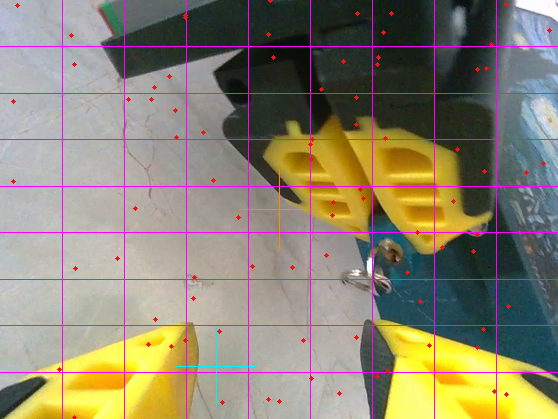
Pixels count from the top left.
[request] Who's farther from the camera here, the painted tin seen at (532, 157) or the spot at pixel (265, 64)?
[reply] The painted tin seen at (532, 157).
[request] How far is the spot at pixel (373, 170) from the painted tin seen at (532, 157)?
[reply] 96mm.
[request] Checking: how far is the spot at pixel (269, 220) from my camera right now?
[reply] 155mm.
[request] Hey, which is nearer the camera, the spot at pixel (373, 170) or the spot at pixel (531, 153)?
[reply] The spot at pixel (373, 170).
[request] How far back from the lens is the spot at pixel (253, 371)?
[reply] 133mm.
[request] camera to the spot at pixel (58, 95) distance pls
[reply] 129mm.
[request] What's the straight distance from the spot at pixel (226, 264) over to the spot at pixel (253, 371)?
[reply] 43mm.
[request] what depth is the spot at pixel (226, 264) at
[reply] 140mm.
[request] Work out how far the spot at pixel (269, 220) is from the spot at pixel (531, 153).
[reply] 107mm.
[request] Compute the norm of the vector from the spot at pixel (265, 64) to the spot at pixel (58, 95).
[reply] 104mm.
